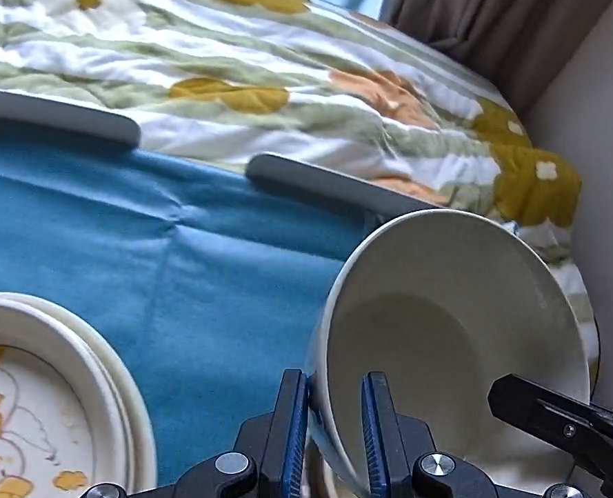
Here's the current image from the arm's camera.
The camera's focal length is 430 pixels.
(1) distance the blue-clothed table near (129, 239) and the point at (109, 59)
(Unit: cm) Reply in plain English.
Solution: Looks like 56.4 cm.
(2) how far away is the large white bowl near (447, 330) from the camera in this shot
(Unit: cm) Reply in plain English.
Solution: Its depth is about 15.4 cm.
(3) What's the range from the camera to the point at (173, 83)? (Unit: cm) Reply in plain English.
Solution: 70.6 cm.
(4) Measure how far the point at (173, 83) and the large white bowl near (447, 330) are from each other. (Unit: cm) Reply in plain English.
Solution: approx 71.0 cm
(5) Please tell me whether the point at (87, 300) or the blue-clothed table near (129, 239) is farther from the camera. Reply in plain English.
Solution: The blue-clothed table near (129, 239).
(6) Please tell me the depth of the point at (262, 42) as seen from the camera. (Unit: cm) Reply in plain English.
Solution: Looks like 86.1 cm.
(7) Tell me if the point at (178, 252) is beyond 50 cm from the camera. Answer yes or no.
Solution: No.
